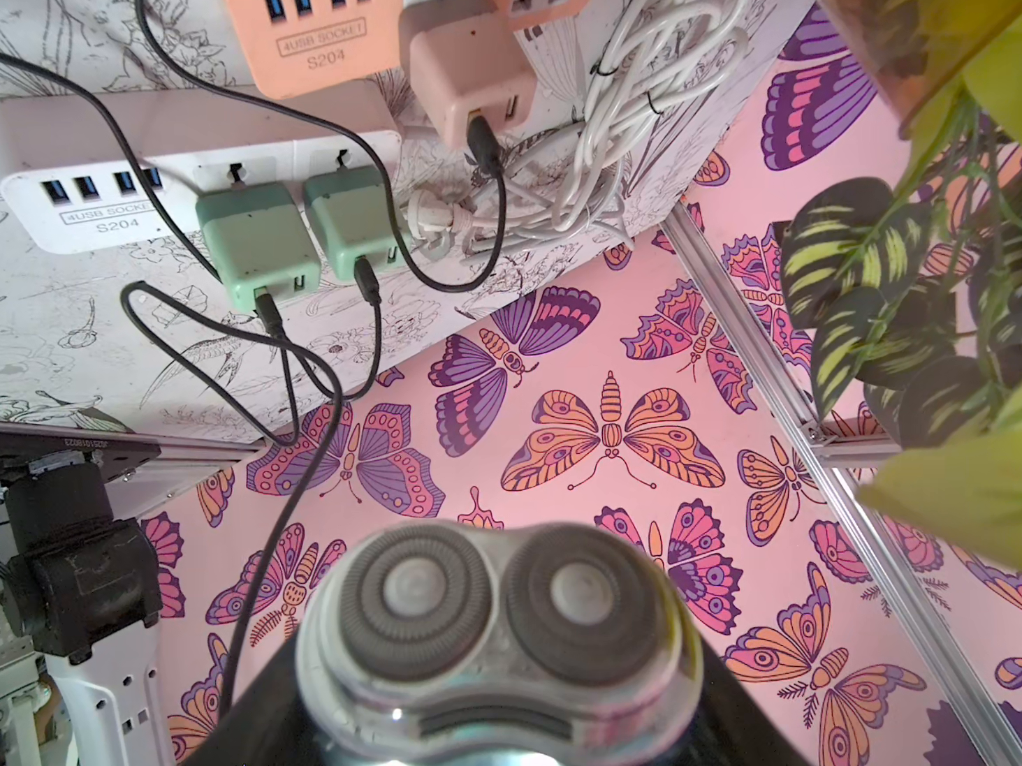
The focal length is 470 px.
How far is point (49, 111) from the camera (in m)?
0.173
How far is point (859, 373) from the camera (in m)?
0.216
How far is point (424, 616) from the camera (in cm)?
6.4
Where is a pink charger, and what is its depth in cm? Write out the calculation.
Pixel: (468, 64)
Opposite edges: (412, 87), (518, 43)
Size in the image = sqrt((518 - 412)^2 + (87 - 43)^2) = 115 px
Real size ≈ 4.5 cm
Depth = focal length * real size / size in the image = 470 * 4.5 / 115 = 18.4 cm
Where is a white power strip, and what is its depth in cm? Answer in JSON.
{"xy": [177, 151], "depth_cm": 18.9}
